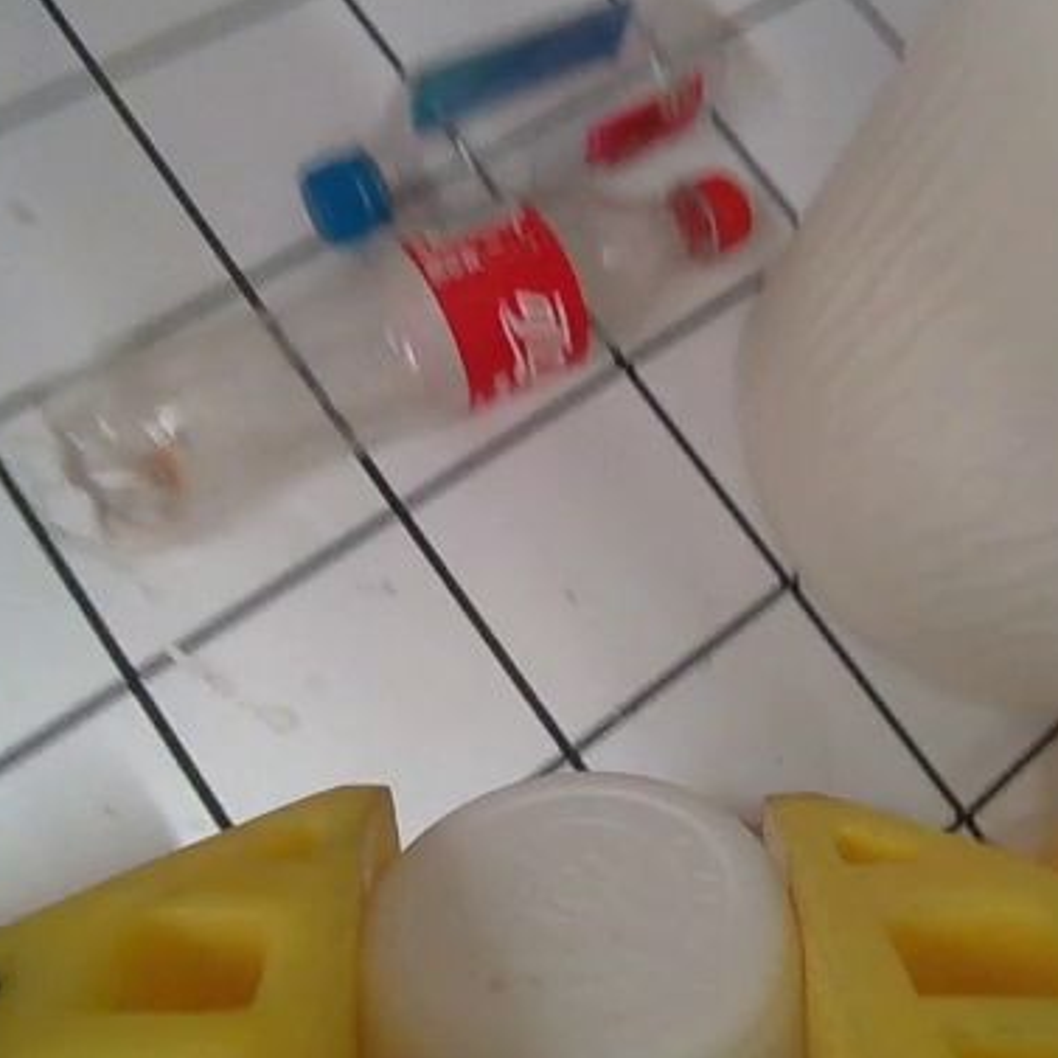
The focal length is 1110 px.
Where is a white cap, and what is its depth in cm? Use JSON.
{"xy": [579, 944], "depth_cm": 7.6}
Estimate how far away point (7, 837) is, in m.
0.33
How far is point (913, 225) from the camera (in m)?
0.27
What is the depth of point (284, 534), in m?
0.37
